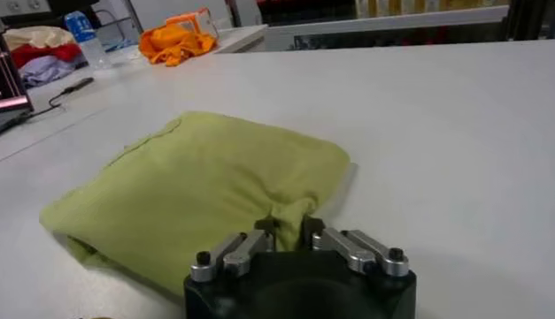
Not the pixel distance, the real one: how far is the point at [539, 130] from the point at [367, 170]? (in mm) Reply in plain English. About 160 mm apart.
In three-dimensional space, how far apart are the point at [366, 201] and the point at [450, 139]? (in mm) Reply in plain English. The distance is about 117 mm.
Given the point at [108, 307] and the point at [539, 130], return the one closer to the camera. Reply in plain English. The point at [108, 307], it seems.
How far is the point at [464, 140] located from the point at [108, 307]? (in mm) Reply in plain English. My estimate is 335 mm.
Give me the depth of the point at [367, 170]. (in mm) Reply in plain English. 276 mm or so.
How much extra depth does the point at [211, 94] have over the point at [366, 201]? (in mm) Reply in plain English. Roughly 302 mm farther from the camera.
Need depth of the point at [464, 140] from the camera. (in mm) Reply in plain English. Around 277 mm.
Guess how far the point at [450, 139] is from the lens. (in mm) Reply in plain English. Estimated at 283 mm.
